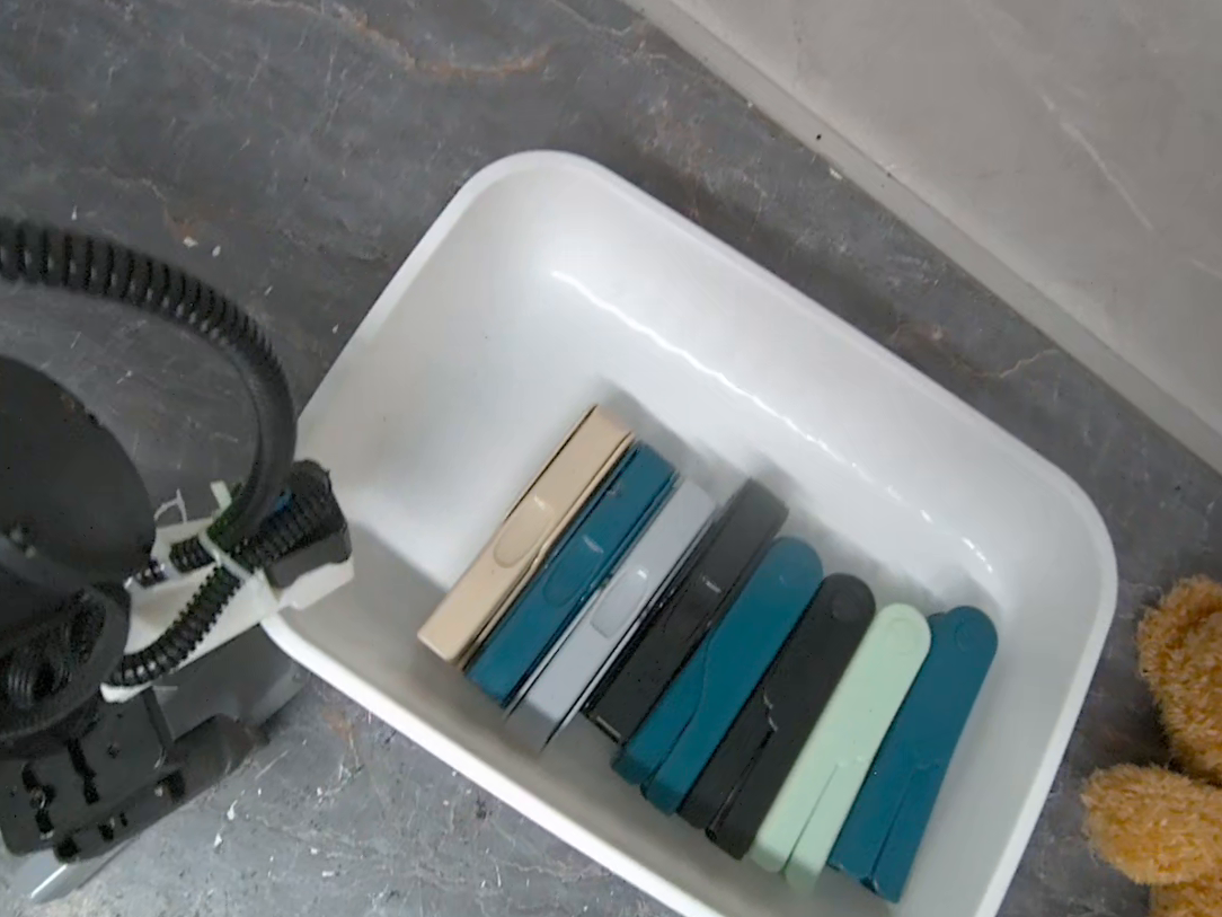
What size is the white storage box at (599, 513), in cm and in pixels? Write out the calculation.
Physical span ≈ 34.9 cm
Edge pixels: (346, 348), (1042, 802)
Apparent span = √((1042 − 346)² + (802 − 348)²) = 831 px
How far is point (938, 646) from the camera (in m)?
0.377
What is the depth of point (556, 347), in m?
0.400
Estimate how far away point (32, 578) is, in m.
0.164
